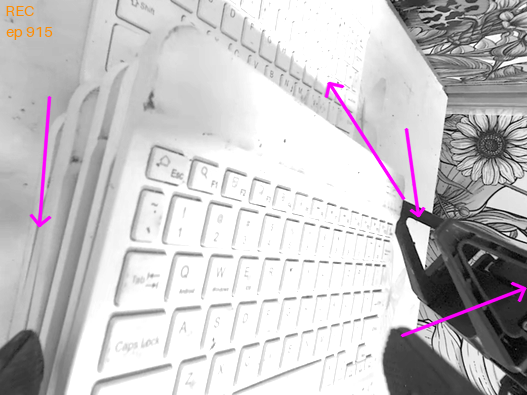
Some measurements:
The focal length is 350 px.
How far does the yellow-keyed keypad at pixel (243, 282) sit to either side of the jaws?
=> 0.9 centimeters right
